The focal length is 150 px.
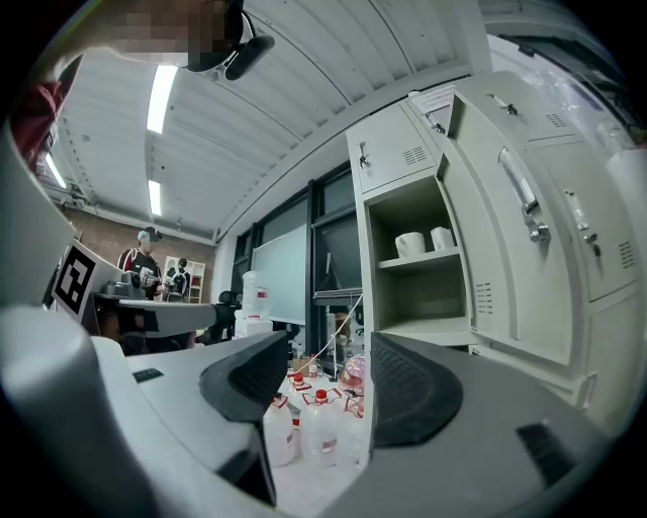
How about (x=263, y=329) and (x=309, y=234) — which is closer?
(x=263, y=329)

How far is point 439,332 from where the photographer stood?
298 mm

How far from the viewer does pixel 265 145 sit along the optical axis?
65.26 inches

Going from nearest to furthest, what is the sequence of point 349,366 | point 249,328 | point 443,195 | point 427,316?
1. point 443,195
2. point 427,316
3. point 349,366
4. point 249,328

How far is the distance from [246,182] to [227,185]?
0.362m

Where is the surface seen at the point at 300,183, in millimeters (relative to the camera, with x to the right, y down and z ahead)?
(-359, -1068, 2049)

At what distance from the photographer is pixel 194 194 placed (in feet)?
7.513

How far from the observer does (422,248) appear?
45.4 cm

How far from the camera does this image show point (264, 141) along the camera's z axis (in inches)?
62.76

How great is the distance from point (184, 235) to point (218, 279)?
65.28 inches

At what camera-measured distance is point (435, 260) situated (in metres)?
0.414

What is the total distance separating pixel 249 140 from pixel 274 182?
26.31 inches

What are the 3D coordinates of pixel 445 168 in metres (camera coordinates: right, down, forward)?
(0.314, -0.236, 0.306)

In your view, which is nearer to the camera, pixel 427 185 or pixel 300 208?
pixel 427 185

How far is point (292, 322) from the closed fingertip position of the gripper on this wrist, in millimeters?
1881

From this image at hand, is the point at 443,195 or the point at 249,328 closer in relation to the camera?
the point at 443,195

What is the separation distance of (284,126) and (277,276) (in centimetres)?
198.7

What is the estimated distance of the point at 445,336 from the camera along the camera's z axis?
277mm

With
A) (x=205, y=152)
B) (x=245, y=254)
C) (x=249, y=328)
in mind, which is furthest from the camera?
(x=245, y=254)

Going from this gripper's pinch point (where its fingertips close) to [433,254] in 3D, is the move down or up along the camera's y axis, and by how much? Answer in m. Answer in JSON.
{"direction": "up", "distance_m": 0.063}

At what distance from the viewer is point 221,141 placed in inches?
57.26

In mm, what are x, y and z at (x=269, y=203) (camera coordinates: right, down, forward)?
(-980, -942, 2484)

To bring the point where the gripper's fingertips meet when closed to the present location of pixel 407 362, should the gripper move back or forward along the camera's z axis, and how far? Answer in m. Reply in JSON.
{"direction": "back", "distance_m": 0.049}

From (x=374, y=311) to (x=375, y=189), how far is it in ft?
1.293

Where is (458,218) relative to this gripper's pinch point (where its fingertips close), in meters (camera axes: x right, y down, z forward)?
(0.341, -0.154, 0.201)

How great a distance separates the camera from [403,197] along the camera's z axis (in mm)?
467

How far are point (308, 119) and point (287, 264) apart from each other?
1.840 meters
